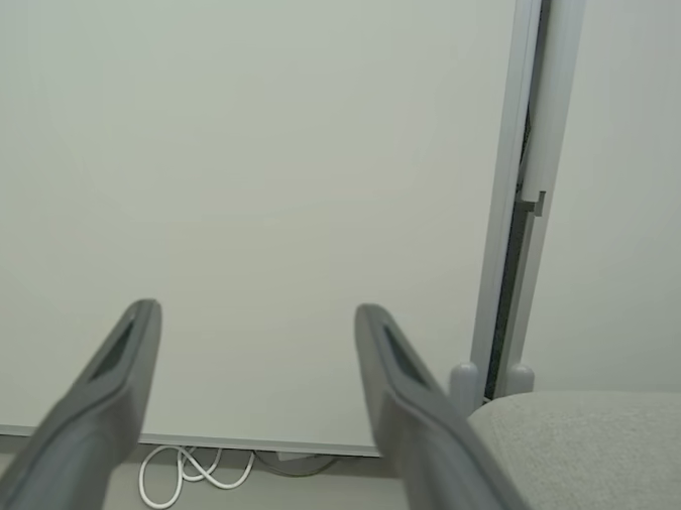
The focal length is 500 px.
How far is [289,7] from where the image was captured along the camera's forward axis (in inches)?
24.91

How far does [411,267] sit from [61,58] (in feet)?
1.852

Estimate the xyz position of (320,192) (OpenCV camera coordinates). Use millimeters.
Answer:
(-31, -87, 699)

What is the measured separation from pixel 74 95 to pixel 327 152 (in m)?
0.358

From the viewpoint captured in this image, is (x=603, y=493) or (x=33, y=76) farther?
(x=33, y=76)

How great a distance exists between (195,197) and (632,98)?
57.9cm

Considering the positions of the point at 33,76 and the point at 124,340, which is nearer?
the point at 124,340

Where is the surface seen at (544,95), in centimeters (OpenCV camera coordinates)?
(25.3, -20.1, 68.1)

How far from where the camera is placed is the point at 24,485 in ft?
0.184

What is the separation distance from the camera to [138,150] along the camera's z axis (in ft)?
2.201

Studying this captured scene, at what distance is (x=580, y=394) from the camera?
51.5 cm

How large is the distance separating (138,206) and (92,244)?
3.90 inches

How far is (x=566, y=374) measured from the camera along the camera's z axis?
0.796 metres

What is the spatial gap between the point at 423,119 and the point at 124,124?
40.4 cm

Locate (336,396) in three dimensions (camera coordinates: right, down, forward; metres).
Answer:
(-0.009, 0.230, 0.792)

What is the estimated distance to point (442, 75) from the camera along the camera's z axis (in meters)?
0.665

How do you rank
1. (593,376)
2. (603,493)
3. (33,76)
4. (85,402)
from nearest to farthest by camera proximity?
(85,402) → (603,493) → (33,76) → (593,376)

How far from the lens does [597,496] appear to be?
358 mm

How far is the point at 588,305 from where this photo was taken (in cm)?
76.3

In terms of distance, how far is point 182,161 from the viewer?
0.679 m

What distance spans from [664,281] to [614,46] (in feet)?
1.075

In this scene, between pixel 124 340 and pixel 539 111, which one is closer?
pixel 124 340

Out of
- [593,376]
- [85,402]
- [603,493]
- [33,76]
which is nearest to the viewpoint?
[85,402]
